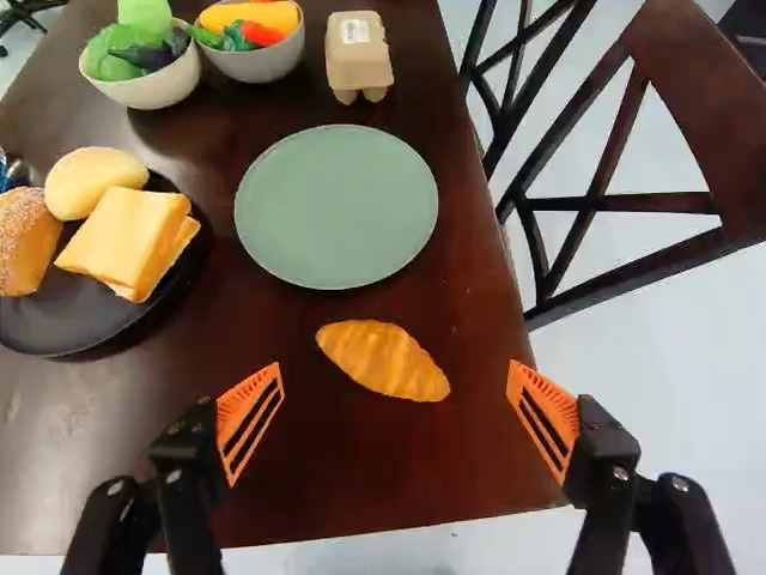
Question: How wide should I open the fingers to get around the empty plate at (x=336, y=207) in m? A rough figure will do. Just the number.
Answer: 0.25

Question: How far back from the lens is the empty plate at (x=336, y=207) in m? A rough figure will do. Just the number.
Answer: 0.37

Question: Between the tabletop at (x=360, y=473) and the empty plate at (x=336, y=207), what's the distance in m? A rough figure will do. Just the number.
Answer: 0.30

